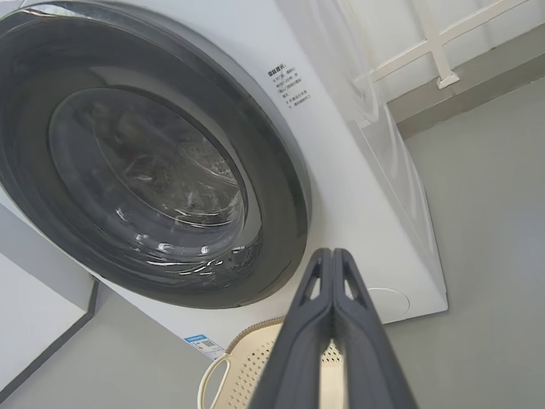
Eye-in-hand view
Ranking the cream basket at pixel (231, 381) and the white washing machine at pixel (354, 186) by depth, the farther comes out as the cream basket.
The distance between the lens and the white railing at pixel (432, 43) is 899 millimeters.
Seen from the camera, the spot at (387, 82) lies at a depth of 1030 millimeters.
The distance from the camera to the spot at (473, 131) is 846 millimeters.
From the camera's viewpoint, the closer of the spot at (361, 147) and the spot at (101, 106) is the spot at (361, 147).
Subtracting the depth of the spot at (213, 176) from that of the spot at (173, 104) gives -121 millimeters.
